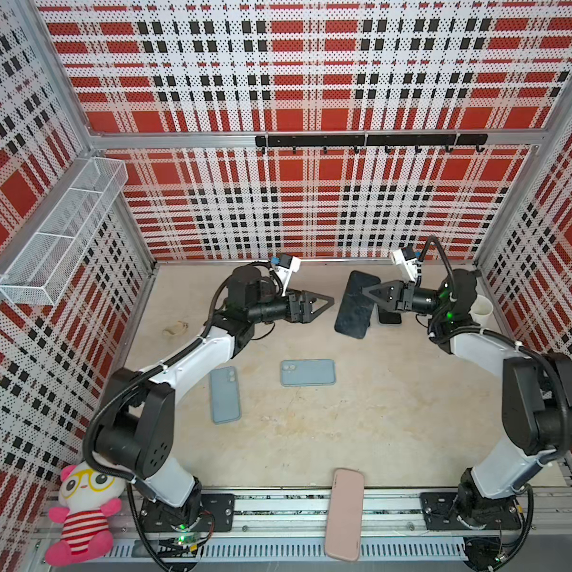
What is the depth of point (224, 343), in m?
0.610
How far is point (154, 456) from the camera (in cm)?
46.3
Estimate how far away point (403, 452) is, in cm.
83.9
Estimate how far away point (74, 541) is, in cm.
66.7
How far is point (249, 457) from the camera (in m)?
0.830
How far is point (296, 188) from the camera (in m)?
1.063
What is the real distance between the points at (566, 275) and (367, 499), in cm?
72.6
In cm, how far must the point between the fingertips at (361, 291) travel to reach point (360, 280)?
2.4
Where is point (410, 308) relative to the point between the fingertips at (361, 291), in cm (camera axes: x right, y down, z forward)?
9.2, 3.7, -5.9
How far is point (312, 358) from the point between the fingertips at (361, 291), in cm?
29.4
